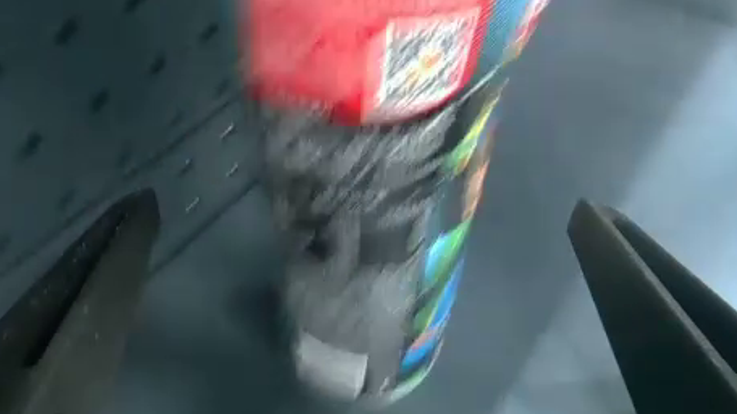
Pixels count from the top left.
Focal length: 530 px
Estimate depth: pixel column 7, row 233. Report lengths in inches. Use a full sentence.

In camera coordinates, pixel column 7, row 233 has a depth of 6.2 inches.

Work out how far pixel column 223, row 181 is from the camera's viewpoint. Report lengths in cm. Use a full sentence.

Relative to the camera, pixel column 223, row 181 sits at a depth of 24.5 centimetres.

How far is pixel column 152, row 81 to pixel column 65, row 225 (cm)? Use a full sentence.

Taking depth into account, pixel column 152, row 81 and pixel column 65, row 225 are 5.9 centimetres apart.

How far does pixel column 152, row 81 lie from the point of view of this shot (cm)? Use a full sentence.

In this image, the depth of pixel column 152, row 81 is roughly 18.1 centimetres.

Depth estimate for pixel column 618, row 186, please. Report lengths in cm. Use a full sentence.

The range from the camera to pixel column 618, row 186 is 29.3 centimetres.

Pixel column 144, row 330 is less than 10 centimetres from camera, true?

No

